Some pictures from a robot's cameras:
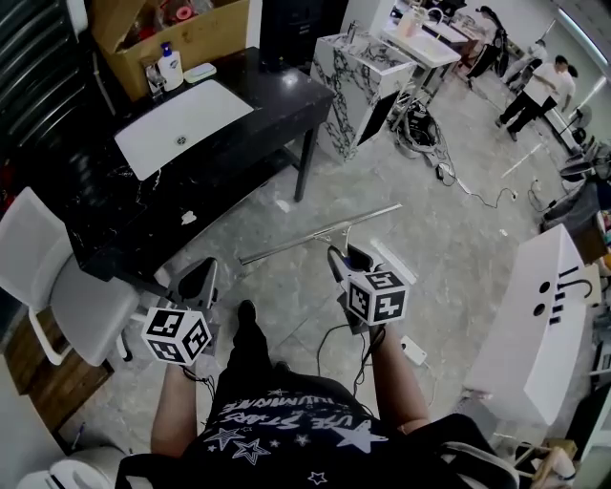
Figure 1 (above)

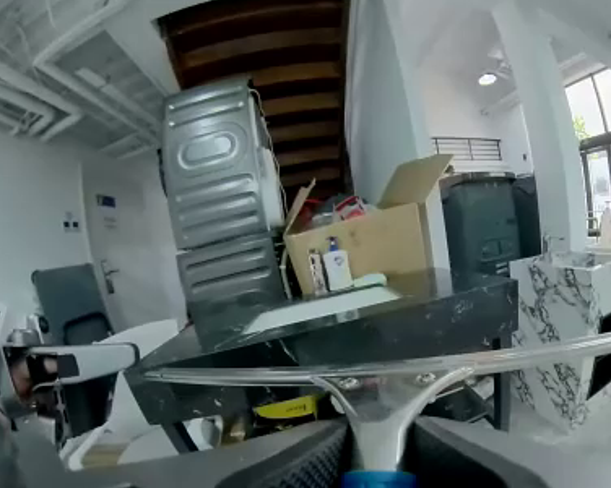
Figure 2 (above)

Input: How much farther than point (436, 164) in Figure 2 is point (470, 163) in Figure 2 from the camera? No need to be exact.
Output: 2.5 m, approximately.
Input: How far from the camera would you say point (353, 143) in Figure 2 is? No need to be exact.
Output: About 2.7 m from the camera.
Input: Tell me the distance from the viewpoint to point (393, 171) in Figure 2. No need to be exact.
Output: The depth is 1.6 m.
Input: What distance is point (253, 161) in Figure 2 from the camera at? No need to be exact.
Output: Around 1.3 m.
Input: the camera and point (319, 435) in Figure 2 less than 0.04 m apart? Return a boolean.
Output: False
